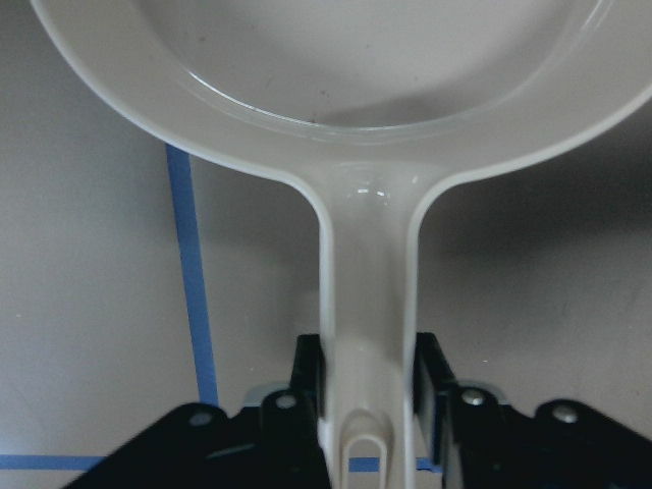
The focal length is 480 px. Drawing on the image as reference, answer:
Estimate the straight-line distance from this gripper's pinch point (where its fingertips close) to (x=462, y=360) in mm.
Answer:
94

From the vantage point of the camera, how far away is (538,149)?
14.4cm

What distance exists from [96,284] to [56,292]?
2.1 cm

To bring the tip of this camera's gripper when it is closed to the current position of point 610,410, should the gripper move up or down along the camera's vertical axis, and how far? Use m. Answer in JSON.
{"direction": "down", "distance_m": 0.047}

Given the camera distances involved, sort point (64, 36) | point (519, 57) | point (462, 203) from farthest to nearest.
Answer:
point (462, 203) > point (519, 57) > point (64, 36)

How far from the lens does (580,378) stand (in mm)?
237

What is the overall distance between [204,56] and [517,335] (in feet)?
0.62

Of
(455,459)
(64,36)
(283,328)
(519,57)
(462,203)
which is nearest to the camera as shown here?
(455,459)

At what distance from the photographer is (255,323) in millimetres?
233

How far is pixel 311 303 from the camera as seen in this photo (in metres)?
0.23

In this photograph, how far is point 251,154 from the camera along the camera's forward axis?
0.511ft

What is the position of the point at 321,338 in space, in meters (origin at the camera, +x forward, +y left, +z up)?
(0.154, 0.004, -0.031)

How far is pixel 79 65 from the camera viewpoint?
141 mm

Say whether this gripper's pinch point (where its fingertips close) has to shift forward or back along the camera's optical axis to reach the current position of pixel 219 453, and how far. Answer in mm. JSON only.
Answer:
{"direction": "back", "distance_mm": 60}

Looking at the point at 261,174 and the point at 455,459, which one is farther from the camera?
the point at 261,174

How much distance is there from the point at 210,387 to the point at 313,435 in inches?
6.52

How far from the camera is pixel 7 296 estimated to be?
9.14 inches

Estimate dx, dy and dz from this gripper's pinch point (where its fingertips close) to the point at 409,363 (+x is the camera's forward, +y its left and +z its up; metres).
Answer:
(-0.009, -0.012, 0.001)

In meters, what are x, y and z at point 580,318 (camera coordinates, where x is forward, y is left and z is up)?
(0.228, -0.118, -0.036)

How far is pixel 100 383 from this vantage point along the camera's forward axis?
0.25 meters

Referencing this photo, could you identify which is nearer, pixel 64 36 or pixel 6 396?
pixel 64 36

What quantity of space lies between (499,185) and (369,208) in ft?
0.27

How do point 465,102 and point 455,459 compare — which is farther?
point 465,102

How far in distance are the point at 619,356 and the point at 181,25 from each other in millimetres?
247

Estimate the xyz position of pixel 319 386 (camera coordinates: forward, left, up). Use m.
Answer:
(0.143, 0.005, -0.043)

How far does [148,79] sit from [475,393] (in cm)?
14.5

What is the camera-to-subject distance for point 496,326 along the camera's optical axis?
0.23 metres
